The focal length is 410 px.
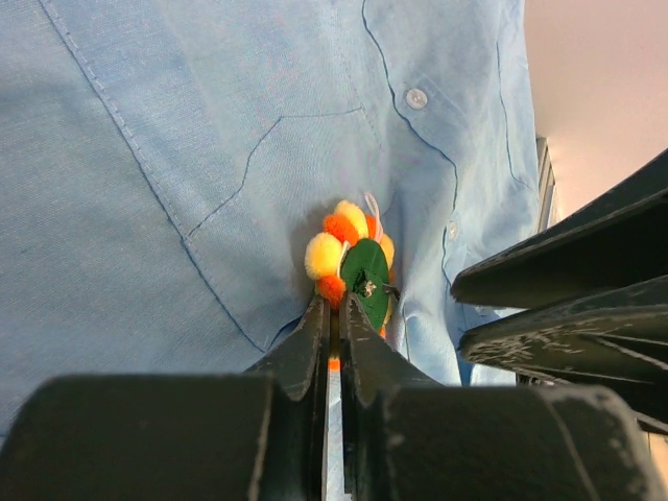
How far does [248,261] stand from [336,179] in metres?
0.057

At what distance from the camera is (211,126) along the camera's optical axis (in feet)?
0.385

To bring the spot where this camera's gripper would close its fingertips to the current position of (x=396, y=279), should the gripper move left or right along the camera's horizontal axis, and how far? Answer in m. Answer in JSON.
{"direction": "right", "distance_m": 0.027}

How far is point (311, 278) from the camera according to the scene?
5.84 inches

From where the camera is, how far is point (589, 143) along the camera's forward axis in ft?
1.764

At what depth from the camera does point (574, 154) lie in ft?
1.829

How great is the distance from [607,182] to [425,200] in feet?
1.653

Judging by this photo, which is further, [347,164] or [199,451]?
[347,164]

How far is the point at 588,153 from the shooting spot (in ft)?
1.800

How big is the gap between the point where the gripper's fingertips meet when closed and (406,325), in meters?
0.057

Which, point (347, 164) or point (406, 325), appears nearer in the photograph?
point (347, 164)

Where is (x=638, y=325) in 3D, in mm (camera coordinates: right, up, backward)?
(85, -21, -115)

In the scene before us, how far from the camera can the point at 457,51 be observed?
0.797 feet

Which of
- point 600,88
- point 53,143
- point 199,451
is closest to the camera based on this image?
point 199,451

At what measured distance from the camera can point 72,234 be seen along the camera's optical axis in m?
0.089

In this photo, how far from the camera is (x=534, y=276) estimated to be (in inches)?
5.73

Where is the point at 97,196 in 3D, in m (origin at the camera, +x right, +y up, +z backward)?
(-0.056, 0.013, -0.093)

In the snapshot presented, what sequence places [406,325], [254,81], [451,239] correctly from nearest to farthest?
[254,81]
[406,325]
[451,239]

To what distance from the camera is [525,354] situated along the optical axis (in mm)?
130

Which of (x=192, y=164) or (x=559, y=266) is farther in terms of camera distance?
(x=559, y=266)

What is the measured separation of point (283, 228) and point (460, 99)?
0.146 meters

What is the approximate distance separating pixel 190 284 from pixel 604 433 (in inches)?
3.98

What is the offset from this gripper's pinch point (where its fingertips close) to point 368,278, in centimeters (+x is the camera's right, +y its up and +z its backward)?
(1.3, 0.9, -0.8)

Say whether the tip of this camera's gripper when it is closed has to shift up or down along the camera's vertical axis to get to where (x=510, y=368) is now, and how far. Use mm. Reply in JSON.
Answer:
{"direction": "down", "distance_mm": 21}

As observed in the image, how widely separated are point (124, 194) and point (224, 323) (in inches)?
1.76

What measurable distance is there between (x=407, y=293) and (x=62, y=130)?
5.66 inches

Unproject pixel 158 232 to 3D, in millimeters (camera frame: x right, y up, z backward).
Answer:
(-47, 5, -105)
